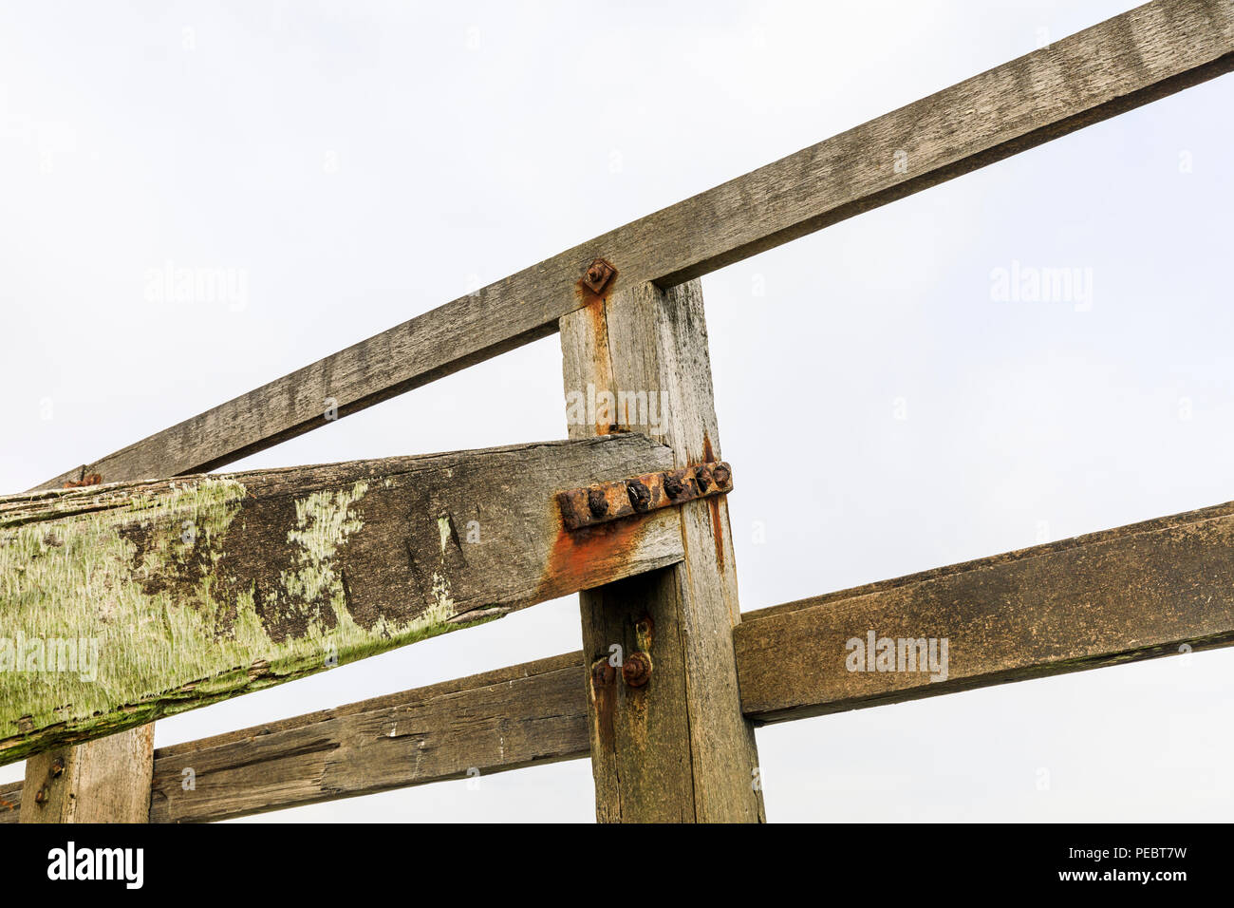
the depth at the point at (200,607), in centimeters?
99.1 centimeters
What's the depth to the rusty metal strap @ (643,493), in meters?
1.428 meters
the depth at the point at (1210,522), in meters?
1.302 meters
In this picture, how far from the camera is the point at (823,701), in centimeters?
145.8 centimeters
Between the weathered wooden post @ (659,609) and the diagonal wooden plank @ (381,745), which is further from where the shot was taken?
the diagonal wooden plank
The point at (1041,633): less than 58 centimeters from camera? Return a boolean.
false
